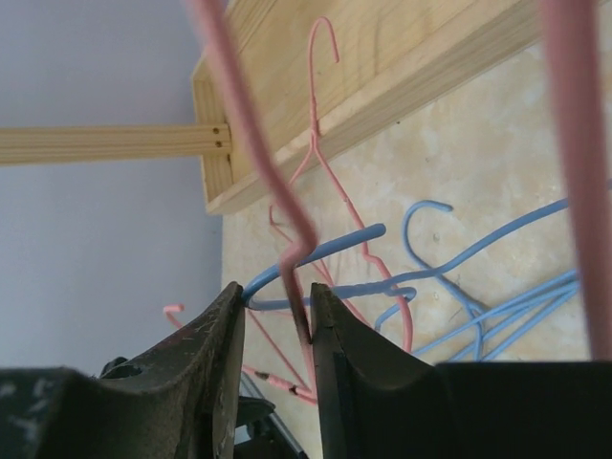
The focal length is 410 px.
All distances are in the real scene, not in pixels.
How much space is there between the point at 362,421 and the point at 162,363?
0.123 feet

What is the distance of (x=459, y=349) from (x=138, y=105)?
603 millimetres

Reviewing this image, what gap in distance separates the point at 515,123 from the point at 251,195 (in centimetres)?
36.3

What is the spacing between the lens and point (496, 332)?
0.290 meters

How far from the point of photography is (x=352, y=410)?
2.97 inches

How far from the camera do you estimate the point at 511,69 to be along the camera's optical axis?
0.269 m

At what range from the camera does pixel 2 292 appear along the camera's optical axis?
24.90 inches

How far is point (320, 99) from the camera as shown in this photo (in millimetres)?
442

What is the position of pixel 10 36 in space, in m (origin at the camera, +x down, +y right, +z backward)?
(-0.271, -0.415, -0.563)

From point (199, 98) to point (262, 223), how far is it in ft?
0.799

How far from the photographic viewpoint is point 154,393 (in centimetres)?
4.8

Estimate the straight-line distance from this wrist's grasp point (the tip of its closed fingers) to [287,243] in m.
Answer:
0.390

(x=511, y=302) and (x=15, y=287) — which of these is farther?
(x=15, y=287)

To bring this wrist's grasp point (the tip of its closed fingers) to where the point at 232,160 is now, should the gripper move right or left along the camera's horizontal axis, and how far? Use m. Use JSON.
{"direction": "left", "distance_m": 0.109}

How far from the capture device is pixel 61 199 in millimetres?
645

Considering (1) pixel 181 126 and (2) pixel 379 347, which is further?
(1) pixel 181 126

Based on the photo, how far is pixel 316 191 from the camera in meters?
0.473

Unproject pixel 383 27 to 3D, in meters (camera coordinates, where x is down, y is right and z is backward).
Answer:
(-0.174, 0.067, -0.357)

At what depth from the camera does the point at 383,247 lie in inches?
15.13

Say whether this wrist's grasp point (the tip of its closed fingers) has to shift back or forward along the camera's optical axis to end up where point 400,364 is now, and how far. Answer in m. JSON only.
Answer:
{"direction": "back", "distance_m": 0.071}

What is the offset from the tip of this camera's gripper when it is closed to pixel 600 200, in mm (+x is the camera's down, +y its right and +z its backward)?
(-37, 167, -77)

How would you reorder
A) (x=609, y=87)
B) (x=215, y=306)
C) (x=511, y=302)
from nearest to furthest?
(x=215, y=306) < (x=609, y=87) < (x=511, y=302)

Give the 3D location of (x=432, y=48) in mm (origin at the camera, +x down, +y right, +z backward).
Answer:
(-112, 78, -257)

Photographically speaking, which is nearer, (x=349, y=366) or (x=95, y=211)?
(x=349, y=366)

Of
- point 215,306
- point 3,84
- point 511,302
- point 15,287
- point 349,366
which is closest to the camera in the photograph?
point 349,366

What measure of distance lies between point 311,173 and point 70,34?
17.16 inches

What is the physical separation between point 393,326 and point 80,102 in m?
0.570
